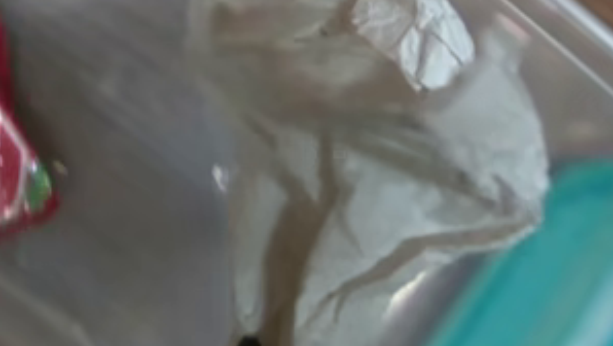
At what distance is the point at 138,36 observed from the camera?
0.26 m

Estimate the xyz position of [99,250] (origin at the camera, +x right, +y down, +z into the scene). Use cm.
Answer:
(-7.9, 2.9, 25.9)

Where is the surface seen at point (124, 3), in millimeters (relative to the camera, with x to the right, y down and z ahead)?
(-73, -68, 260)

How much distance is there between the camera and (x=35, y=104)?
0.26m

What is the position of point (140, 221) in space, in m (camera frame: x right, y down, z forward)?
(-0.064, 0.018, 0.260)

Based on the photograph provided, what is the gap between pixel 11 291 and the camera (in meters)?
0.26

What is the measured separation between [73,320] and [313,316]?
0.622 feet

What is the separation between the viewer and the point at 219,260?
262 millimetres

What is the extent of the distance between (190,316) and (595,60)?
0.17m

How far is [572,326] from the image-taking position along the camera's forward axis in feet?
0.91

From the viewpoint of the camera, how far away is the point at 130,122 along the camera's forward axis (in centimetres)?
26.0

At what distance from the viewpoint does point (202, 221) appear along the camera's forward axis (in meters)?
0.26

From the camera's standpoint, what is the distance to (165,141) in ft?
0.86

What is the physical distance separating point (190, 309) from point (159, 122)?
7.3 centimetres

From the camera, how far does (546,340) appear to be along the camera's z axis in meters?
0.28
